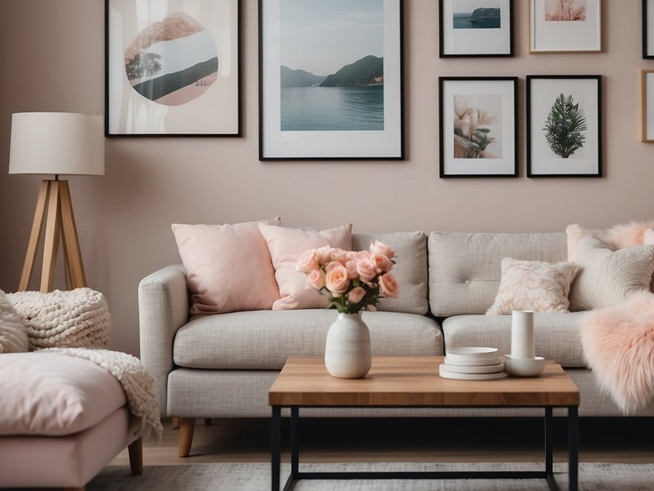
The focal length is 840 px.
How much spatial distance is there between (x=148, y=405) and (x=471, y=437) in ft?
4.47

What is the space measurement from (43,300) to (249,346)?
0.76m

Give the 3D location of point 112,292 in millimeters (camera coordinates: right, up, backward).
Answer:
(-1073, -236, -4301)

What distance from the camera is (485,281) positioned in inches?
149

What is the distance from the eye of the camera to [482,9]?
4094mm

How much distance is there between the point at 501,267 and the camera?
12.3 feet

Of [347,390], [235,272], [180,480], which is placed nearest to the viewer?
[347,390]

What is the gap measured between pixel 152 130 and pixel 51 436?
2.17 m

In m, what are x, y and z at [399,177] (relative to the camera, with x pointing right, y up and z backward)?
(0.37, 0.34, -4.18)

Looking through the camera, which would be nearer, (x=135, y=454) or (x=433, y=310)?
(x=135, y=454)

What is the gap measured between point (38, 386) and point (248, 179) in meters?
2.06

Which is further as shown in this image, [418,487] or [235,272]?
[235,272]

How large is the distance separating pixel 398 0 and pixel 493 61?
22.1 inches

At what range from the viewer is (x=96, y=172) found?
3907 mm

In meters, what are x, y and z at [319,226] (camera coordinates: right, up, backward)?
(-0.04, 0.10, -4.22)

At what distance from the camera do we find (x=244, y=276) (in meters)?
3.65

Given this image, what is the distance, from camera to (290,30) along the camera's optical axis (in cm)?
417

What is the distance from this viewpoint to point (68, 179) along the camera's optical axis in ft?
14.2

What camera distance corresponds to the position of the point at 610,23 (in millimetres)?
4057

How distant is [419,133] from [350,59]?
0.50 m

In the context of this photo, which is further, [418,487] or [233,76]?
[233,76]

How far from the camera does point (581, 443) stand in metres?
3.34

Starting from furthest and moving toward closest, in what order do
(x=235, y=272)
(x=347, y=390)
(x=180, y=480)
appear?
(x=235, y=272) > (x=180, y=480) > (x=347, y=390)
